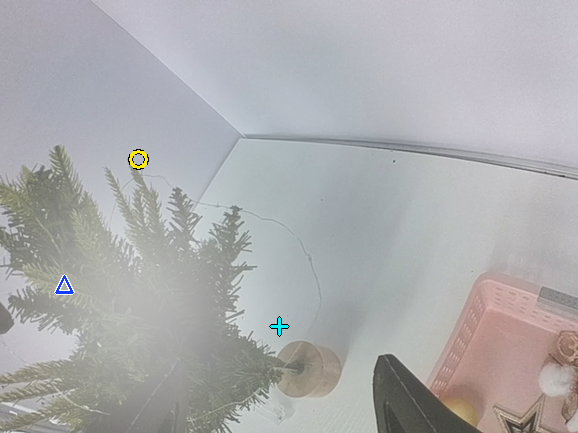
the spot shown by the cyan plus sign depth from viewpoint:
461 mm
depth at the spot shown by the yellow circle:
678 mm
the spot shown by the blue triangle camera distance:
154 mm
